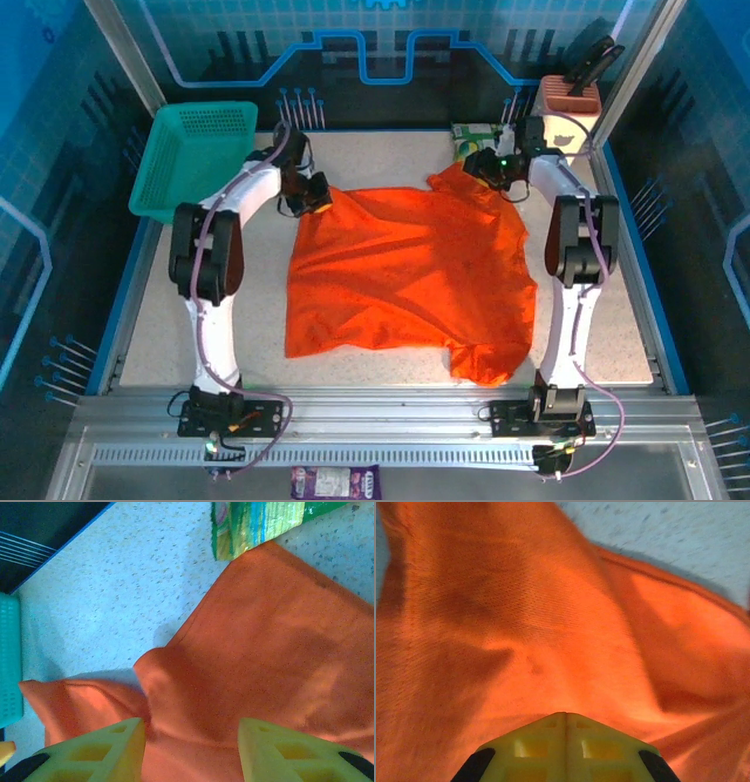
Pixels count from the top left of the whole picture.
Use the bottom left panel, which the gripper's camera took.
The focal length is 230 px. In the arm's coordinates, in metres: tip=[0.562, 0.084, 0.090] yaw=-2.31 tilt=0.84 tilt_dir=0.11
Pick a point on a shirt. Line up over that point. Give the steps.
Shirt: at (263, 654)
Going straight down, the gripper lands at: (257, 703)
Gap right in the picture ≈ 0.003 m
Gap up in the picture ≈ 0.031 m
Picture right, in the arm's axes = (cos(yaw), sin(yaw)) = (cos(-2.31), sin(-2.31)) = (-0.674, -0.739)
Picture up, in the arm's axes = (-sin(yaw), cos(yaw)) = (0.739, -0.674)
Move = gap right · picture right + gap up · picture up = 0.003 · (-0.674, -0.739) + 0.031 · (0.739, -0.674) = (0.021, -0.023) m
New position = tip + move = (0.562, 0.084) + (0.021, -0.023) = (0.583, 0.061) m
Distance to move = √(0.021² + (-0.023)²) = 0.031 m
Lined up before the move (within 0.02 m)? 0.031 ≥ 0.02, so no
